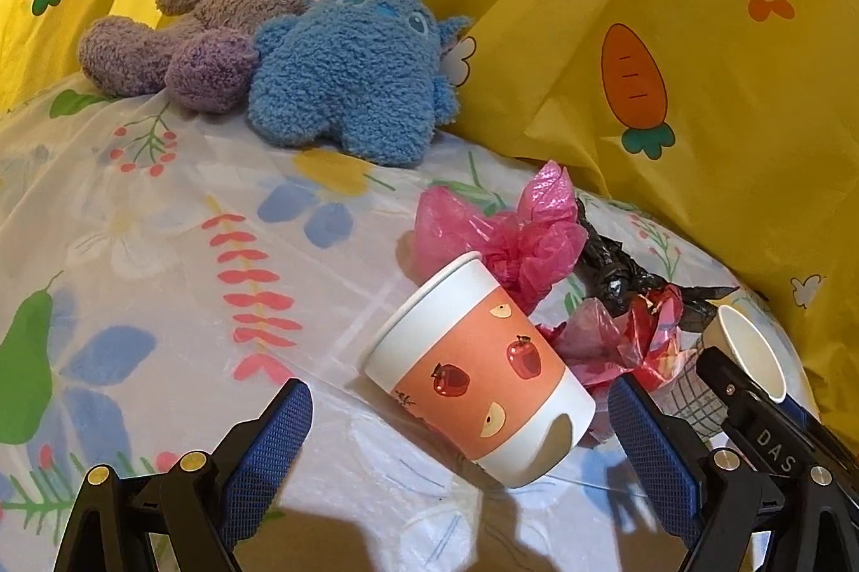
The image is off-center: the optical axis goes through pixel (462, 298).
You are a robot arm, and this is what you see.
Output the position of the orange apple-print cup relative to the camera: x, y, z in cm, axes x right, y down, z forward.
Answer:
[0.9, 3.4, 13.1]
where is the blue plush relative to the camera? answer as x, y, z in cm, using x right, y down, z forward.
Answer:
[-8.7, -16.7, 27.2]
